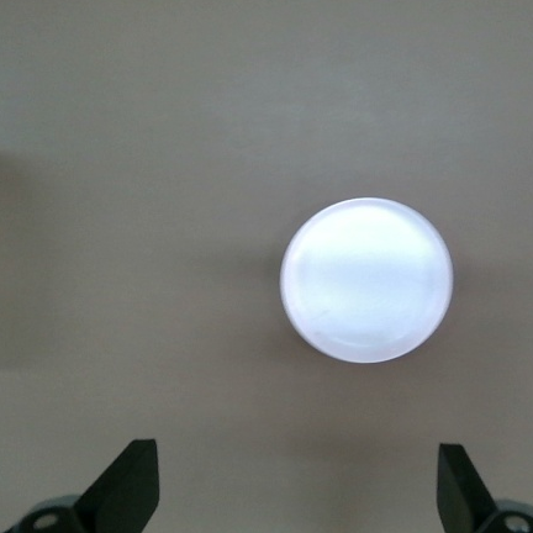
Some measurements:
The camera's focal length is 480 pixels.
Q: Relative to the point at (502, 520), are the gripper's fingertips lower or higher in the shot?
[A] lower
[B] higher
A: B
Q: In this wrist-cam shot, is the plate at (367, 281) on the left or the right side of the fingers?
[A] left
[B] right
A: B
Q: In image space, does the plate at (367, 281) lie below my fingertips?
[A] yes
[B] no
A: B
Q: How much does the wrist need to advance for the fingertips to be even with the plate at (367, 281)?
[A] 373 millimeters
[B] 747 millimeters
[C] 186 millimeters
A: A
